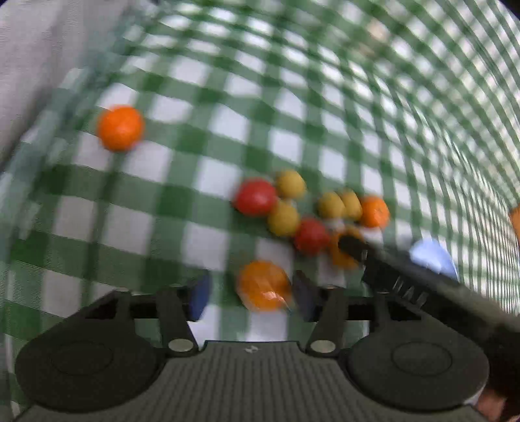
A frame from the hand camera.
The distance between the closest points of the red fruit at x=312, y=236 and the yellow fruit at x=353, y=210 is 1.8 inches.
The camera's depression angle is 61°.
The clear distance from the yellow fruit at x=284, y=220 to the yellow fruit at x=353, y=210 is 2.6 inches.
